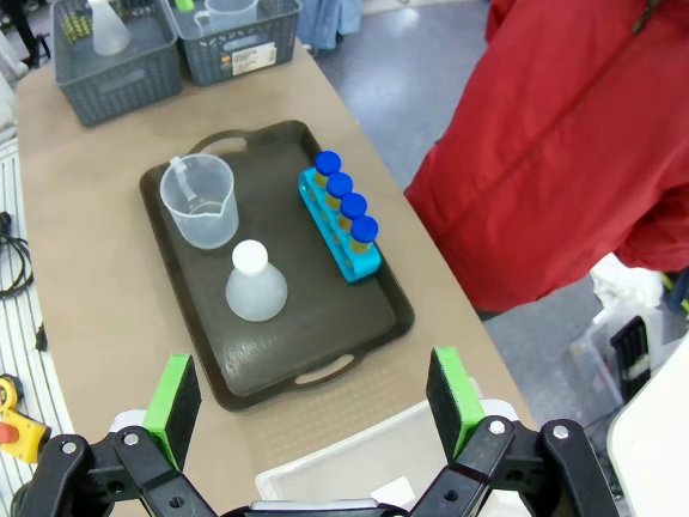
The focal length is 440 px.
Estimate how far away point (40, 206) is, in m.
0.65
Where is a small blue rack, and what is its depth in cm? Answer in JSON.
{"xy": [358, 266], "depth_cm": 57.0}
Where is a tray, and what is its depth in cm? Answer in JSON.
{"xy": [334, 320], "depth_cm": 59.0}
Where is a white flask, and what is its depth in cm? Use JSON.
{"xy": [256, 286], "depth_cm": 51.3}
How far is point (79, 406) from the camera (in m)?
0.52
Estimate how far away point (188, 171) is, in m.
0.57
